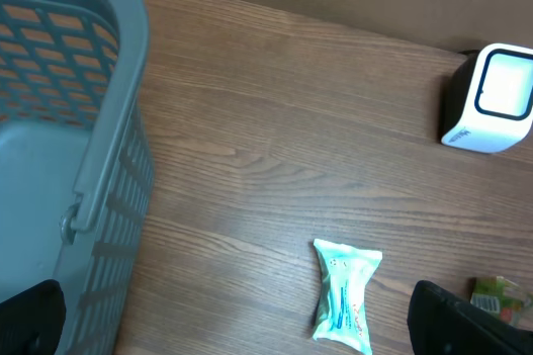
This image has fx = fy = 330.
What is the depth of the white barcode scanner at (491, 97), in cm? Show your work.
Actual span ≈ 14.2 cm
Edges: (477, 151), (506, 45)
Span in pixels = sqrt((506 - 477)^2 + (151 - 45)^2) = 110 px
Distance from the camera = focal length * actual span / span in pixels = 330 * 14.2 / 110 = 42.6 cm
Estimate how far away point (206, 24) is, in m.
0.529
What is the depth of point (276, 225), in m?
0.451
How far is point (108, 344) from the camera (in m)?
0.358
